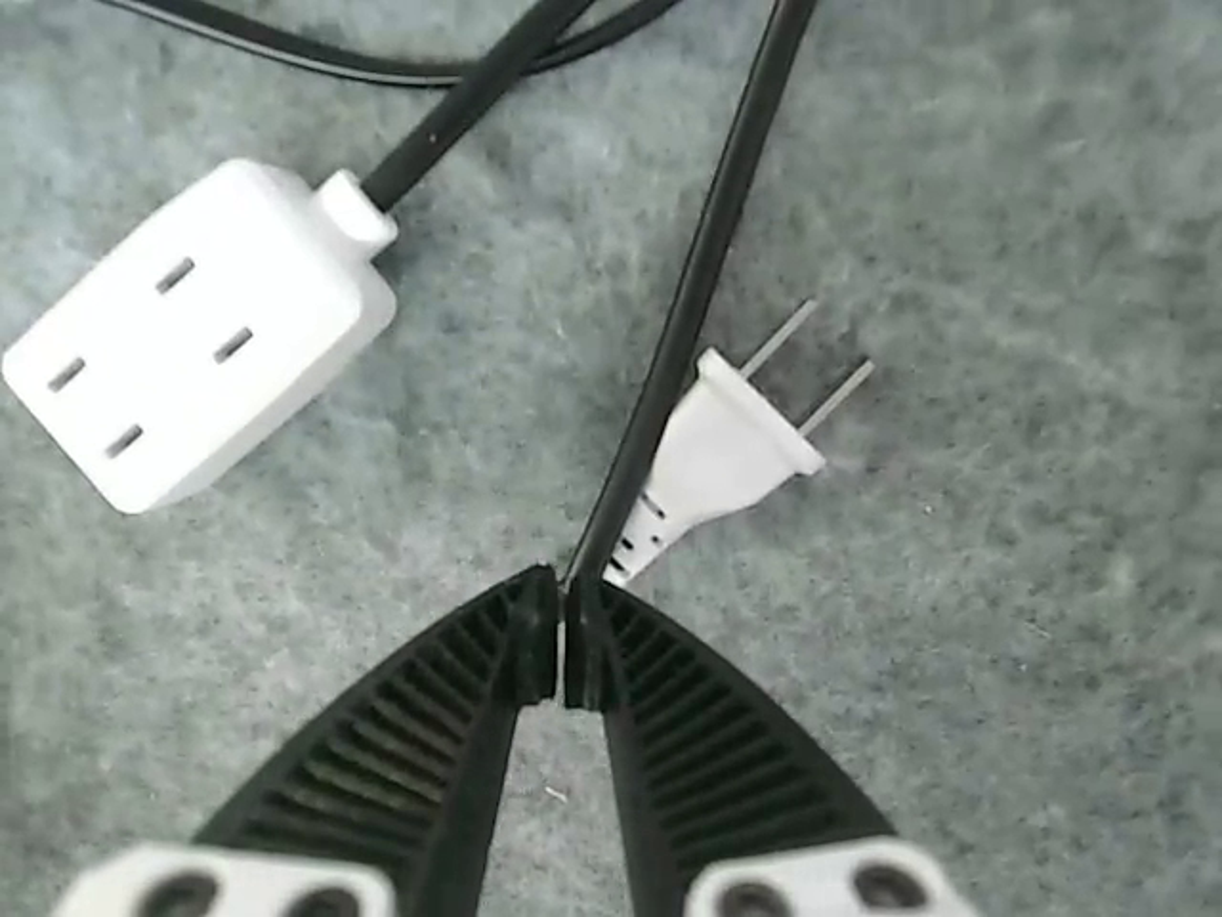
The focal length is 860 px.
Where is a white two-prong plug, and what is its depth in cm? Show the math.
Position in the image: (736, 449)
Endpoints: (668, 420), (788, 480)
Size in pixels = √((788 - 668)² + (480 - 420)²) = 134 px
Actual size ≈ 2.0 cm
Distance = focal length · actual size / size in pixels = 860 · 2.0 / 134 = 12.8 cm
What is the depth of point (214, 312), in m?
0.120
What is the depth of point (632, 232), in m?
0.134
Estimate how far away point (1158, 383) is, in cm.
13.4
